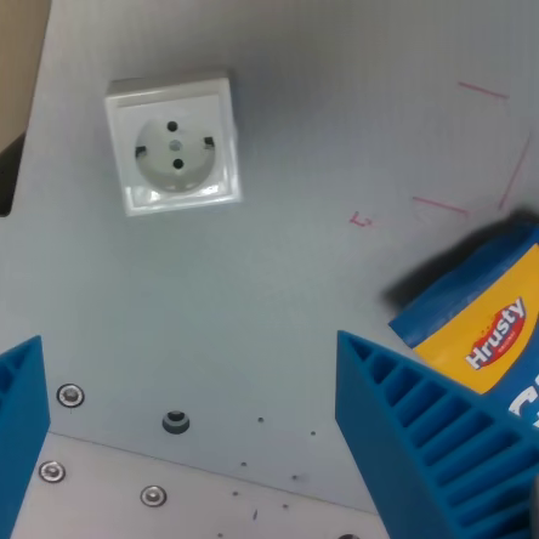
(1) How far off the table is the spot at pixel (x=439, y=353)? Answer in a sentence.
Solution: Measured up from the table, the spot at pixel (x=439, y=353) is at 35 mm.
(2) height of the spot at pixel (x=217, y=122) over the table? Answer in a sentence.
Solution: The spot at pixel (x=217, y=122) is 47 mm above the table.
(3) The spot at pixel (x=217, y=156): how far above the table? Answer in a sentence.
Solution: Measured up from the table, the spot at pixel (x=217, y=156) is at 46 mm.
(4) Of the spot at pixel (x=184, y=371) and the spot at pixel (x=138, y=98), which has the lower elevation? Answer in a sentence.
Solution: Of the spot at pixel (x=184, y=371) and the spot at pixel (x=138, y=98), the spot at pixel (x=184, y=371) is lower.
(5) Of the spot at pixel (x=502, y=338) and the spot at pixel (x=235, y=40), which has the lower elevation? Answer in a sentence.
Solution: Of the spot at pixel (x=502, y=338) and the spot at pixel (x=235, y=40), the spot at pixel (x=235, y=40) is lower.
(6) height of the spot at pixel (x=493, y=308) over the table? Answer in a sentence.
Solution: Relative to the table, the height of the spot at pixel (x=493, y=308) is 32 mm.
